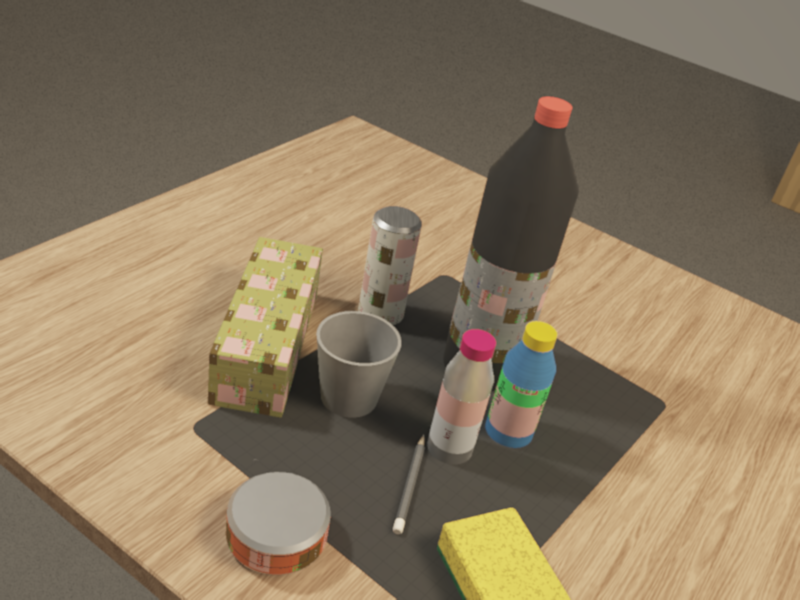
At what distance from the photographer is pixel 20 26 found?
381.6 cm

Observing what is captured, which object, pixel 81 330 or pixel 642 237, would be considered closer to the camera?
pixel 81 330

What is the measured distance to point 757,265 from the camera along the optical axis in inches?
123.45

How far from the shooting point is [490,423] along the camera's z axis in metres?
0.86

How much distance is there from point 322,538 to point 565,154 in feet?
1.32

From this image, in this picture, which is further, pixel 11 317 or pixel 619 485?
pixel 11 317

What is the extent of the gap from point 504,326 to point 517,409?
8.9 centimetres

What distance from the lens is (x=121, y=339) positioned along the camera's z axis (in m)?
0.89

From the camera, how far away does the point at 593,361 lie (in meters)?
0.99

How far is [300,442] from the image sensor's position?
81.6 centimetres

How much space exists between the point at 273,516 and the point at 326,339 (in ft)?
0.68

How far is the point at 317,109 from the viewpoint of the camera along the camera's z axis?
3612mm

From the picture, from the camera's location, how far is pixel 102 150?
305.2cm

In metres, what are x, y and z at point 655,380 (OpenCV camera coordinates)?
(0.292, 0.092, 0.981)

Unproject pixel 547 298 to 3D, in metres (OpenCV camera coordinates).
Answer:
(0.186, -0.002, 1.080)

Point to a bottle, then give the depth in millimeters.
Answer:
(523, 387), 809 millimeters

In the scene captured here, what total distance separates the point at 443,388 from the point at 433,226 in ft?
1.41

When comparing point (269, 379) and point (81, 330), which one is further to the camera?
point (81, 330)
